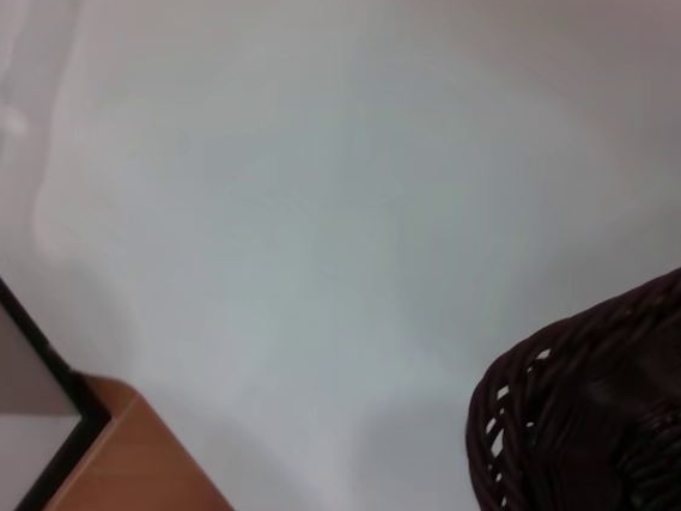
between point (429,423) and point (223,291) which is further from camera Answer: point (223,291)
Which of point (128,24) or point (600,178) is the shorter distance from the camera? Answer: point (600,178)
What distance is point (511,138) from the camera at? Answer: approximately 34.9 cm
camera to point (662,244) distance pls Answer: approximately 30.8 cm
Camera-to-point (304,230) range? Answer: approximately 39.6 cm
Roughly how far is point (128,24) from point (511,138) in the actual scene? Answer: approximately 29.1 cm
